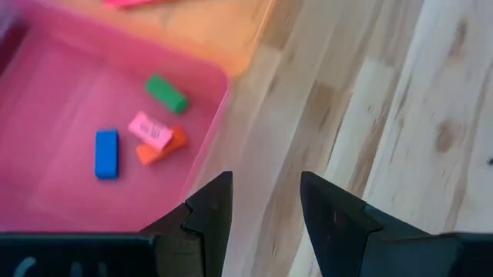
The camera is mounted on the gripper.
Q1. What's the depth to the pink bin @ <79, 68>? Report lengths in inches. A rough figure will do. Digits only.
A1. 11

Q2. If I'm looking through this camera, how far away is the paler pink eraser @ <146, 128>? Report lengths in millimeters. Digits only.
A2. 247

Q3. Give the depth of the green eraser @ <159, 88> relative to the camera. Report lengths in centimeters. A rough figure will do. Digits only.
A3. 26

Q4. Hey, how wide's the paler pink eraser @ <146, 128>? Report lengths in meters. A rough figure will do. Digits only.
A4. 0.02

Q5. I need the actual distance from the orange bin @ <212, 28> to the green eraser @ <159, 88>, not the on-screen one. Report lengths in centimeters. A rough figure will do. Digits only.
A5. 9

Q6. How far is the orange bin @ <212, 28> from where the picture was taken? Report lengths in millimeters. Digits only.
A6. 280

